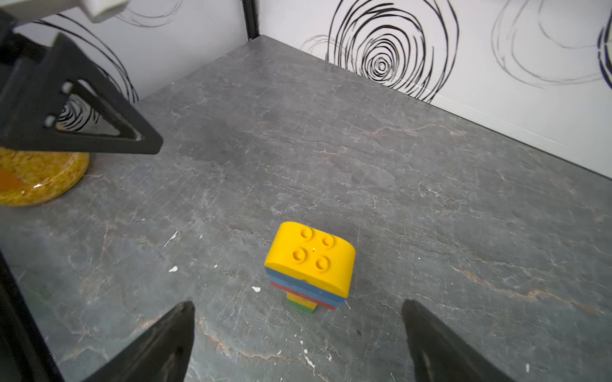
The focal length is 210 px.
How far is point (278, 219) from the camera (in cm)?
33.3
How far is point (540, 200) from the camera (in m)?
0.360
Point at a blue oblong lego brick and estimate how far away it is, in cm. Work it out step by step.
Location: (313, 295)
Edge pixels: (269, 277), (339, 306)
Apparent span = sqrt((339 - 269)^2 + (306 - 277)^2) = 76 px
Real span ≈ 6.1 cm
Distance = focal length * real span / apparent span = 210 * 6.1 / 76 = 16.9 cm
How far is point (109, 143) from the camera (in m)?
0.151
